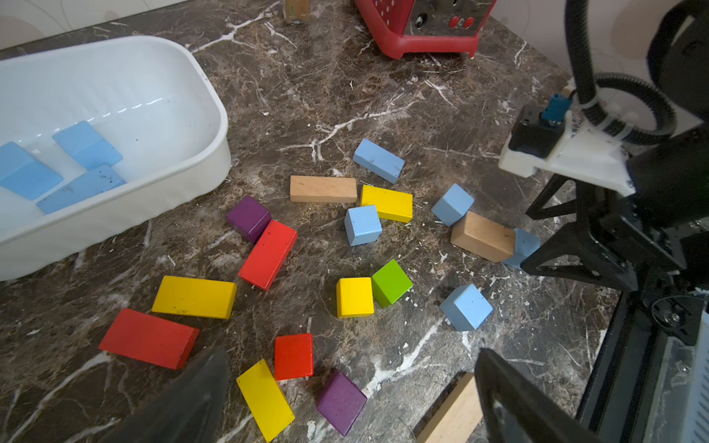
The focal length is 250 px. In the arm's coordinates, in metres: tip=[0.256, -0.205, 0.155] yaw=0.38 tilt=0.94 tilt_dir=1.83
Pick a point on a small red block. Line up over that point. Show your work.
Small red block: at (293, 354)
Spot straight below the gripper: (326, 356)
Gap right in the image ≈ -0.029 m
Gap up in the image ≈ 0.002 m
Image right, in the arm's axes = (cos(yaw), sin(yaw)) = (cos(0.38), sin(0.38)) = (0.929, 0.371)
Image up, in the arm's axes = (-sin(yaw), cos(yaw)) = (-0.371, 0.929)
Move = gap right × image right + gap up × image up = -0.029 × (0.929, 0.371) + 0.002 × (-0.371, 0.929) = (-0.028, -0.009) m
Goal = tip + move = (0.256, -0.205) + (-0.028, -0.009) = (0.228, -0.214) m
Distance to move = √((-0.028)² + (-0.009)²) = 0.029 m
Already lined up (within 0.02 m)? 0.029 ≥ 0.02, so no
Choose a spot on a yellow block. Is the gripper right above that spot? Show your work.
Yellow block: at (264, 399)
Spot straight below the gripper: (326, 356)
Gap right in the image ≈ -0.049 m
Gap up in the image ≈ -0.028 m
Image right, in the arm's axes = (cos(yaw), sin(yaw)) = (cos(0.38), sin(0.38)) = (0.929, 0.371)
Image up, in the arm's axes = (-sin(yaw), cos(yaw)) = (-0.371, 0.929)
Move = gap right × image right + gap up × image up = -0.049 × (0.929, 0.371) + (-0.028) × (-0.371, 0.929) = (-0.035, -0.044) m
Goal = tip + move = (0.256, -0.205) + (-0.035, -0.044) = (0.221, -0.249) m
Distance to move = √((-0.035)² + (-0.044)²) = 0.056 m
Lined up (within 0.02 m)? 0.056 ≥ 0.02, so no
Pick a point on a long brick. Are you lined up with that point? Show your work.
Long brick: at (377, 161)
Spot straight below the gripper: (326, 356)
Gap right in the image ≈ 0.052 m
Gap up in the image ≈ 0.201 m
Image right, in the arm's axes = (cos(yaw), sin(yaw)) = (cos(0.38), sin(0.38)) = (0.929, 0.371)
Image up, in the arm's axes = (-sin(yaw), cos(yaw)) = (-0.371, 0.929)
Move = gap right × image right + gap up × image up = 0.052 × (0.929, 0.371) + 0.201 × (-0.371, 0.929) = (-0.026, 0.206) m
Goal = tip + move = (0.256, -0.205) + (-0.026, 0.206) = (0.230, 0.001) m
Distance to move = √((-0.026)² + 0.206²) = 0.208 m
Lined up (within 0.02 m)? 0.208 ≥ 0.02, so no
